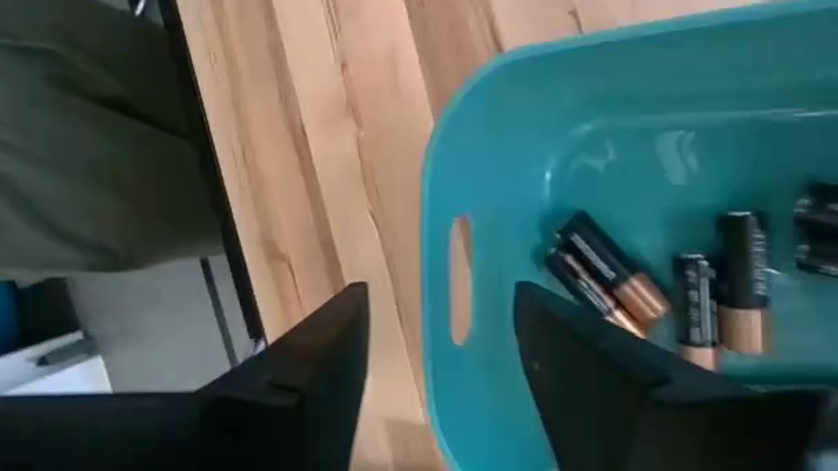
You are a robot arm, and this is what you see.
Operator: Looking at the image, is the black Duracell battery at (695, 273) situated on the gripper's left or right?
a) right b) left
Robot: a) right
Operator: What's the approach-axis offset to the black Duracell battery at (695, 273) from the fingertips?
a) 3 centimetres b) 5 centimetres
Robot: b) 5 centimetres
